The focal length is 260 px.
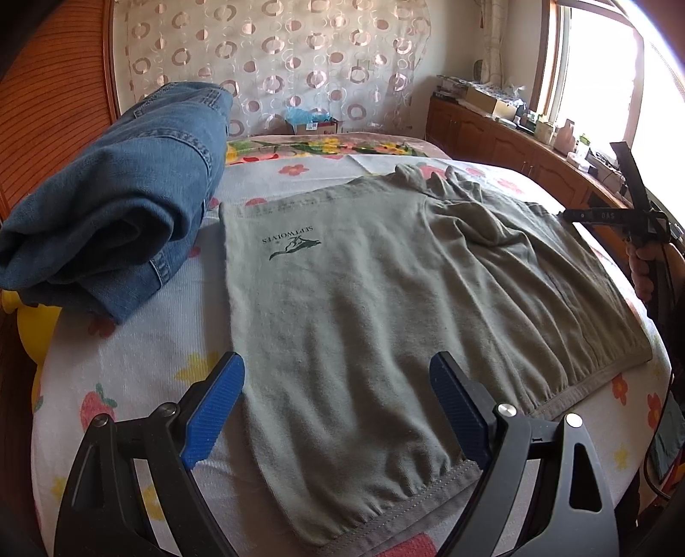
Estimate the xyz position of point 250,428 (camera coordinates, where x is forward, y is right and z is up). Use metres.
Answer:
(0.103, -0.039, -0.063)

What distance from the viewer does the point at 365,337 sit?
138mm

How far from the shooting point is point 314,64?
4.452 ft

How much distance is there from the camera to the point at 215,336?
0.139m

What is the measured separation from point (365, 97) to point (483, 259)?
1.999 metres

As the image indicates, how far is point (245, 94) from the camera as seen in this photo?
1386 millimetres

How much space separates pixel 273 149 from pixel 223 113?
0.973m

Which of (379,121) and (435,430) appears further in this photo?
(379,121)

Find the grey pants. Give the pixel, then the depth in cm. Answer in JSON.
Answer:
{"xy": [364, 309], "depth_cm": 15.1}

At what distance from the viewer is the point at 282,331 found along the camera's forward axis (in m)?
0.142

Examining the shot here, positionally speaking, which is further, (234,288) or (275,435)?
(234,288)

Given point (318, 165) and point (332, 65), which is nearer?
point (318, 165)

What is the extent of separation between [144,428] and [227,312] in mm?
98

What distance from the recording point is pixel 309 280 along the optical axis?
170 millimetres

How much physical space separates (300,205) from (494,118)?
5.815 feet

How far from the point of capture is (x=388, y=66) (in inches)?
55.79

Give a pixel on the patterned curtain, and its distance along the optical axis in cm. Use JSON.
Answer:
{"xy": [274, 64], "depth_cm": 128.8}

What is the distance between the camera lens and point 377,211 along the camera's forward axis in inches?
9.01

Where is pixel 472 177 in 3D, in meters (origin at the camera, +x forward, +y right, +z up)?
(0.323, 0.197, 0.161)
